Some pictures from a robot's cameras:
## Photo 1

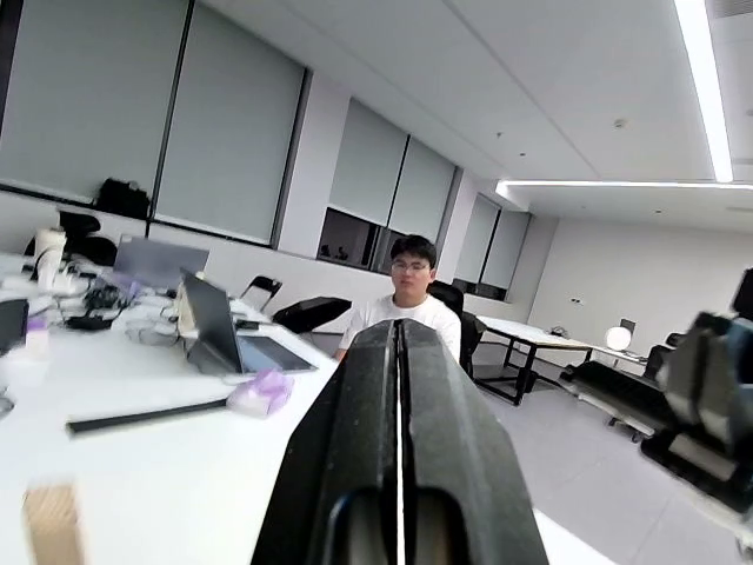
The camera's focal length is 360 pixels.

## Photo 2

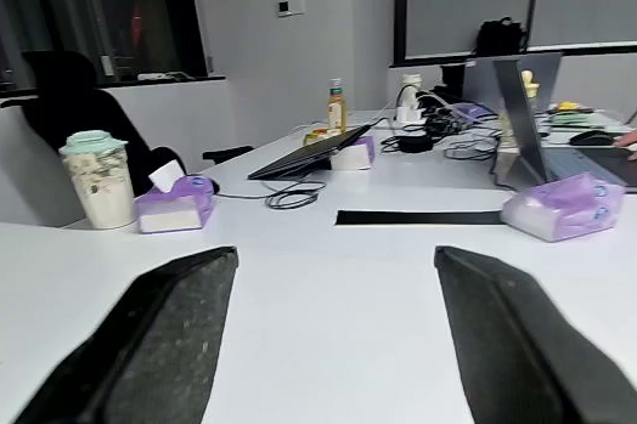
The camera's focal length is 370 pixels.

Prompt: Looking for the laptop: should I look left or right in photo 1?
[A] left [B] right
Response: [A] left

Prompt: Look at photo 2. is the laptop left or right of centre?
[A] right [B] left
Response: [A] right

